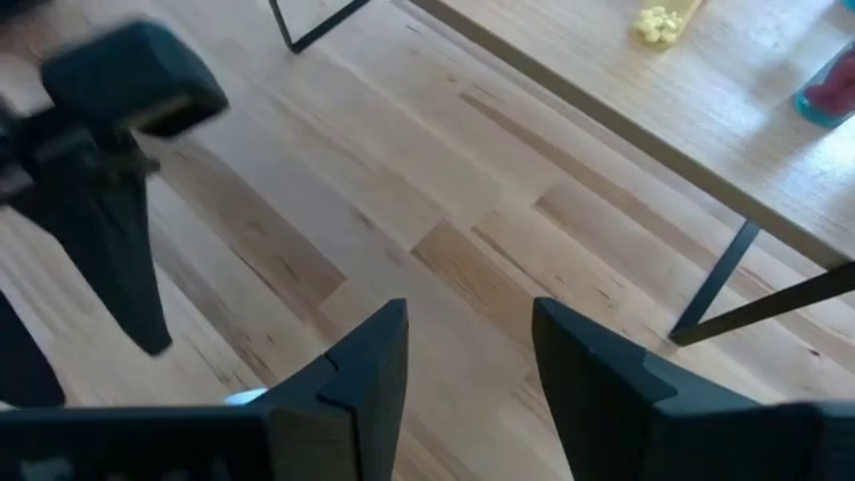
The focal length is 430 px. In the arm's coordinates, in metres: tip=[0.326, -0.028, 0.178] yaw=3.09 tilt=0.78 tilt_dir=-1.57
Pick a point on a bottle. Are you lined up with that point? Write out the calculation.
Bottle: pixel (823, 100)
Going straight down, the gripper lands at: (467, 388)
Gap right in the picture ≈ 0.145 m
Gap up in the picture ≈ 0.098 m
Picture right, in the arm's axes = (cos(yaw), sin(yaw)) = (cos(3.09), sin(3.09)) = (-0.999, 0.052)
Picture up, in the arm's axes = (-sin(yaw), cos(yaw)) = (-0.052, -0.999)
Move = gap right * picture right + gap up * picture up = 0.145 * (-0.999, 0.052) + 0.098 * (-0.052, -0.999) = (-0.150, -0.090) m
Goal = tip + move = (0.326, -0.028) + (-0.150, -0.090) = (0.176, -0.118) m
Length of the move = sqrt((-0.150)^2 + (-0.090)^2) = 0.175 m
Lined up (within 0.02 m)? 0.175 >= 0.02, so no
